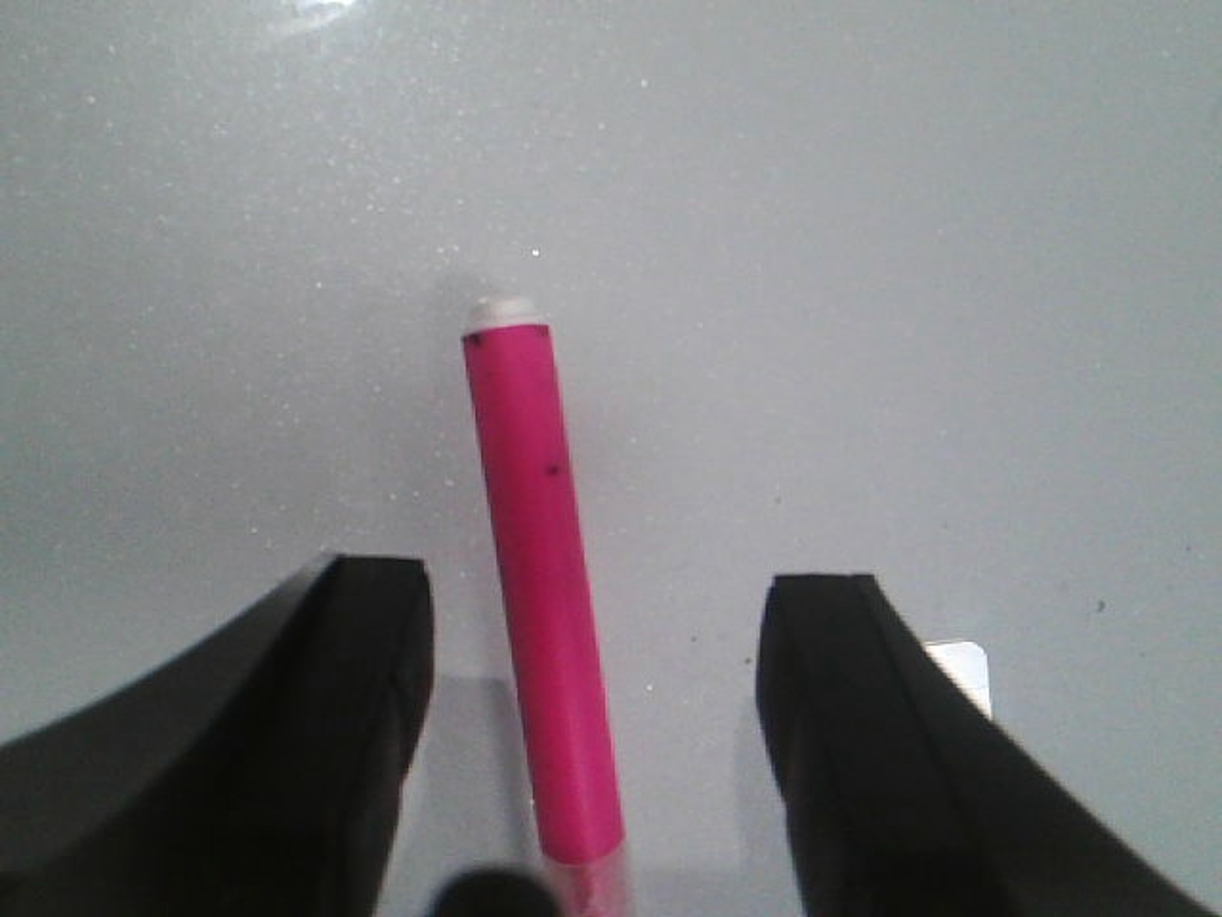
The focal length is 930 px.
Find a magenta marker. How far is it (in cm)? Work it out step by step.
Location: (506, 344)
Endpoints: (507, 615), (590, 602)
Size in pixels = √((590 − 507)² + (615 − 602)²) = 84 px
Actual size ≈ 1.5 cm
Depth = focal length × actual size / size in pixels = 930 × 1.5 / 84 = 16.6 cm
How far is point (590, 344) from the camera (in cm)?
17.7
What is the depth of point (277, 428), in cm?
17.0
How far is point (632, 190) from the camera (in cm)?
17.8
